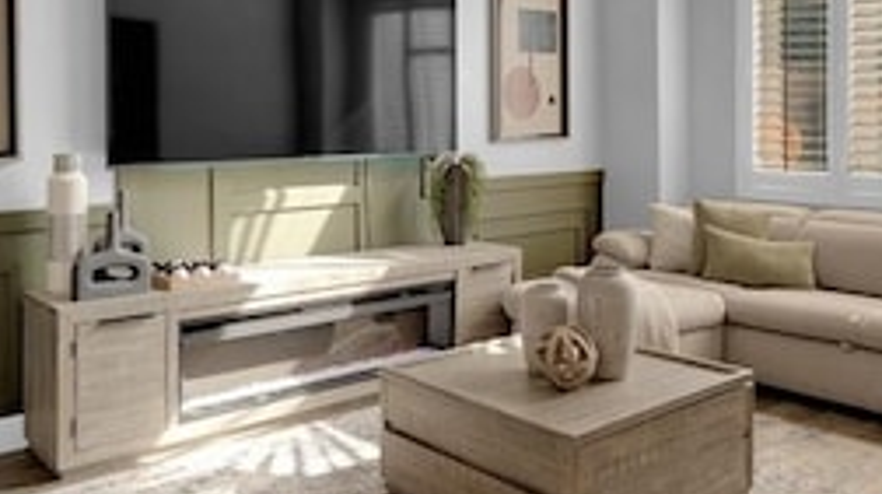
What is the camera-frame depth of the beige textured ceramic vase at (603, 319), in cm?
291.6
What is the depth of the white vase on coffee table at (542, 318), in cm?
292.6
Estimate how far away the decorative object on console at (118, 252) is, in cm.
351.0
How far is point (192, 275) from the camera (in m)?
3.826
